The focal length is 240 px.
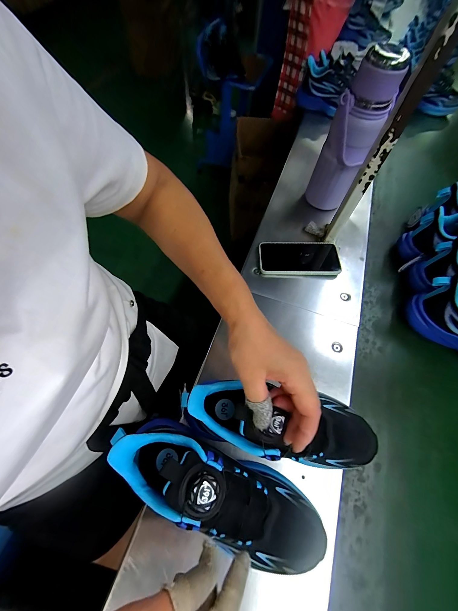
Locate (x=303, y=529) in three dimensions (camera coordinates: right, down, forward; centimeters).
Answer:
(8.1, 24.2, 25.7)

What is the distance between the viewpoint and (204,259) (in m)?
0.247

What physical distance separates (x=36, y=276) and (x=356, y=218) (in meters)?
0.626

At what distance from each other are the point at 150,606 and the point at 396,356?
48.6cm

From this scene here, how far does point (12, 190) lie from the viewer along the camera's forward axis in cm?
13.2

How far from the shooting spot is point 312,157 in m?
0.634

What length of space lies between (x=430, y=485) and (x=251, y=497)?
0.292 meters

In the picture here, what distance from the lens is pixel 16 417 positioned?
0.153 metres

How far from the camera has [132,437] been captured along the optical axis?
24.0cm

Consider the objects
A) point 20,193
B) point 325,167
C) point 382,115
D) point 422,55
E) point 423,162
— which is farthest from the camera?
point 423,162

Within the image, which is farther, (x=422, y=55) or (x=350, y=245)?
(x=350, y=245)

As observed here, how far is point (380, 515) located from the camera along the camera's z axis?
32.2 cm

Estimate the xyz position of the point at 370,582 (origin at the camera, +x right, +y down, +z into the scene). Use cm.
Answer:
(17.3, 33.7, 28.9)

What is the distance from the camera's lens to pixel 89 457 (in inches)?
12.13

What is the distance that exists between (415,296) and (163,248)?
46.7 centimetres

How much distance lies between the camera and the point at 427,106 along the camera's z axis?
0.771 m

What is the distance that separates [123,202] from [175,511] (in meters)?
0.295

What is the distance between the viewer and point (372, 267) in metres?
0.561

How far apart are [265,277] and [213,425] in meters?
0.302

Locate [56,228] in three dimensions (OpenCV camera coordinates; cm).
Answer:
(-10.7, -4.8, 14.8)

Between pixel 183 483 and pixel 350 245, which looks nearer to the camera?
pixel 183 483

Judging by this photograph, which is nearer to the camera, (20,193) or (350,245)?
(20,193)

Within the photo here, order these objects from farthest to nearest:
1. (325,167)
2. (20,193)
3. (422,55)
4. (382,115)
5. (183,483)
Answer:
1. (325,167)
2. (382,115)
3. (422,55)
4. (183,483)
5. (20,193)
